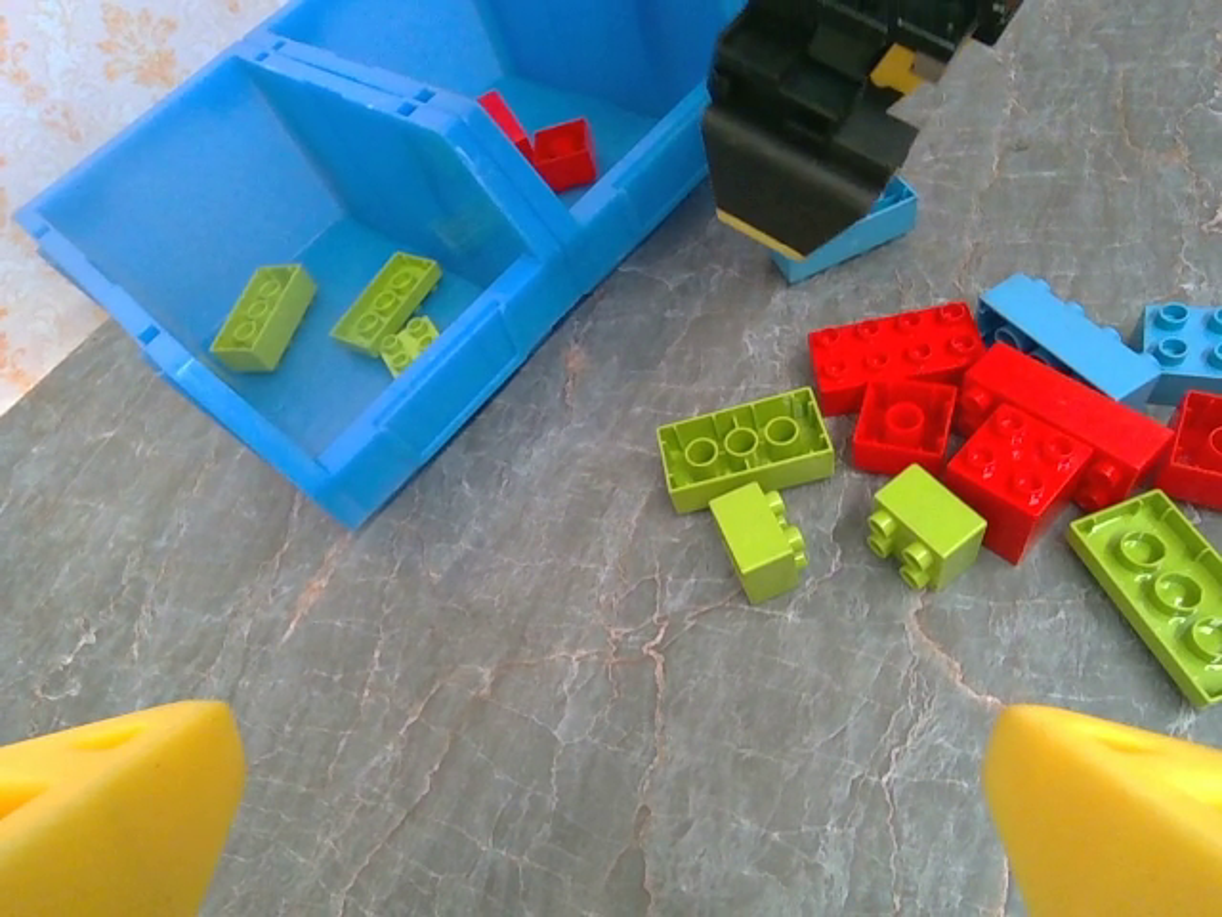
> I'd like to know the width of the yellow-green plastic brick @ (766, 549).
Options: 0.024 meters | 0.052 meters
0.024 meters
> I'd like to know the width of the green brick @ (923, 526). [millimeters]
28 millimeters
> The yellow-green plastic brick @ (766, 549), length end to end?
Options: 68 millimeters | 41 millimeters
41 millimeters
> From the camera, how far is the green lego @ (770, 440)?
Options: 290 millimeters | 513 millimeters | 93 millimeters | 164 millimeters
290 millimeters
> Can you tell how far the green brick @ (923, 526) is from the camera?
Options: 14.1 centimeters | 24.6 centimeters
24.6 centimeters
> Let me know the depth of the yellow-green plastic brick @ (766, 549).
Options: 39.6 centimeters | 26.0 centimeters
26.0 centimeters
